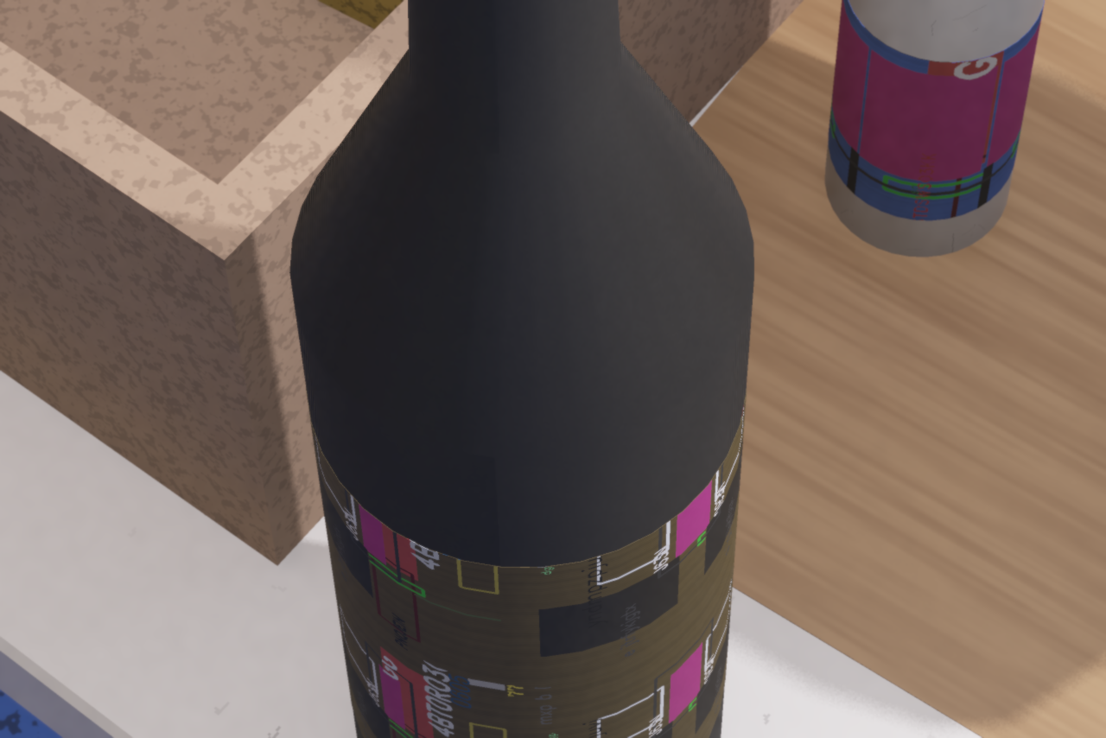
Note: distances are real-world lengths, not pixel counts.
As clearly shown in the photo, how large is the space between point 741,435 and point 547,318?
0.260ft

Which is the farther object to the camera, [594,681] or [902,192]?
[902,192]

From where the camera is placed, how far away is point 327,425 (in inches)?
21.39

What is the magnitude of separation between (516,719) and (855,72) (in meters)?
0.190

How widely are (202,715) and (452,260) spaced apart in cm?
22.9

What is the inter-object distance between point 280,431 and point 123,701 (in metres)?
0.071

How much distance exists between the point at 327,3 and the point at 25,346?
12.5 centimetres

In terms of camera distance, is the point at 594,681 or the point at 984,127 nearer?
the point at 594,681

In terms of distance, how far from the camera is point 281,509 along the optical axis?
701mm

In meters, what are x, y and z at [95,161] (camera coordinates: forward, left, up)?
(0.627, 0.088, 0.040)

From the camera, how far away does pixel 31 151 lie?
25.15 inches

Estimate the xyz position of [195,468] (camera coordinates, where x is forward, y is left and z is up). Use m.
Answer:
(0.706, 0.077, -0.022)

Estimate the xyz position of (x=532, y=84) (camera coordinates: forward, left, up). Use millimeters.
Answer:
(470, 3, 41)

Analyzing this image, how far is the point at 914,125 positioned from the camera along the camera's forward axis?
0.715 meters

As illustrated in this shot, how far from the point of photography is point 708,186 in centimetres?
52.0

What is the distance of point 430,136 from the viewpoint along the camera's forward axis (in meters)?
0.488

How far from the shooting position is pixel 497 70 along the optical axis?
0.468 metres

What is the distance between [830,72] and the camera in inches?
30.95

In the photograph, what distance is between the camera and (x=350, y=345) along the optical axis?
1.698ft

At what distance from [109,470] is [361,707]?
0.120m

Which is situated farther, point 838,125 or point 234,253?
point 838,125
